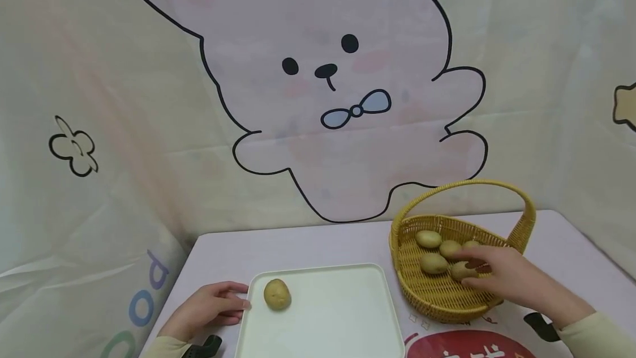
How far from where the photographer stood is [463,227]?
0.608 m

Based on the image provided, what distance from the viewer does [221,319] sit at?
0.545 metres

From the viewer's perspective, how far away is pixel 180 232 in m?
0.769

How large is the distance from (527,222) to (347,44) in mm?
499

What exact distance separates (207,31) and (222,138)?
9.31 inches

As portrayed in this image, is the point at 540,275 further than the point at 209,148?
No

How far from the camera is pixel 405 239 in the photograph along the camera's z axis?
2.134 ft

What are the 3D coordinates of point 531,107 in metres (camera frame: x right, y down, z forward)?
(0.472, -0.174, 0.561)

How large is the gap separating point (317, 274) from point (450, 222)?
0.346 m

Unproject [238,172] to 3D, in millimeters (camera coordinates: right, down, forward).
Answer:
(-202, -18, 675)

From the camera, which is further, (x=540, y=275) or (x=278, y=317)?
(x=278, y=317)

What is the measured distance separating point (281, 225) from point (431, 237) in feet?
1.340

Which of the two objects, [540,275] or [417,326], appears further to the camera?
[417,326]

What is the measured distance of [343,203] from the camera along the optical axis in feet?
2.377

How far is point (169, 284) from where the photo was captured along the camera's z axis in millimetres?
663

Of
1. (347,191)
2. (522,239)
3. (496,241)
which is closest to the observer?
(522,239)

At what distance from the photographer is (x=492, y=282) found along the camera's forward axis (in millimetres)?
401

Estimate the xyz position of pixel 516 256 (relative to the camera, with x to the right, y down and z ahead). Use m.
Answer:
(0.304, 0.131, 0.391)

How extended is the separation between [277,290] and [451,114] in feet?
1.893

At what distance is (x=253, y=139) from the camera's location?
0.626 m

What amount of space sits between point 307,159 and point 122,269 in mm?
451

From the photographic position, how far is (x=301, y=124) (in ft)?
1.988

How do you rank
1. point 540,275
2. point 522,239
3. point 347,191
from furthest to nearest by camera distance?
1. point 347,191
2. point 522,239
3. point 540,275
